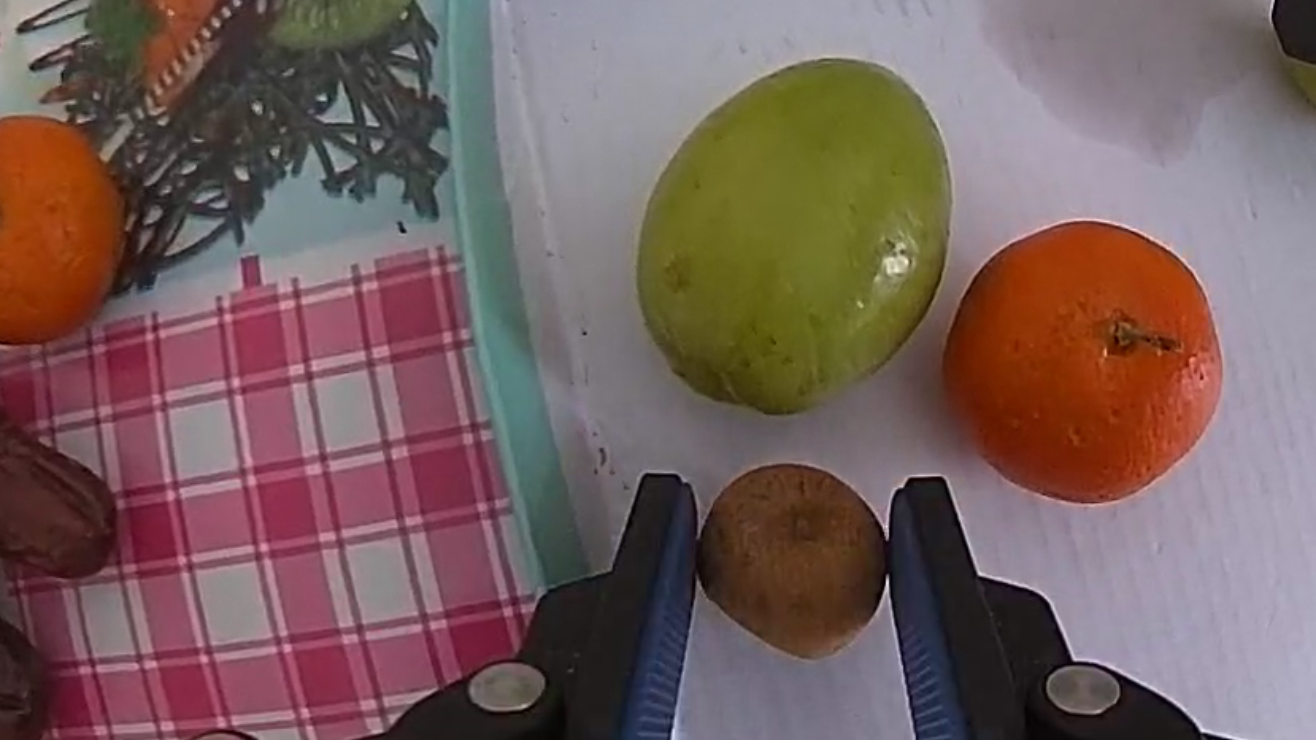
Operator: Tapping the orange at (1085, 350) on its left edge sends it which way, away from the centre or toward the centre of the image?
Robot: Away from the centre.
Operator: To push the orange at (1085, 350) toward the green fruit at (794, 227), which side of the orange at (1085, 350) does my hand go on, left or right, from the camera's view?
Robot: Right.
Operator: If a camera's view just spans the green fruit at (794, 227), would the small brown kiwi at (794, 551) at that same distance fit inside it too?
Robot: Yes.
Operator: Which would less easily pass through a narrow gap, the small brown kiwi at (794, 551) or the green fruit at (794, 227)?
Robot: The green fruit.
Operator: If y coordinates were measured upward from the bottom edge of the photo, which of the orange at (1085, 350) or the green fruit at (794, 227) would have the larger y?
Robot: The green fruit.
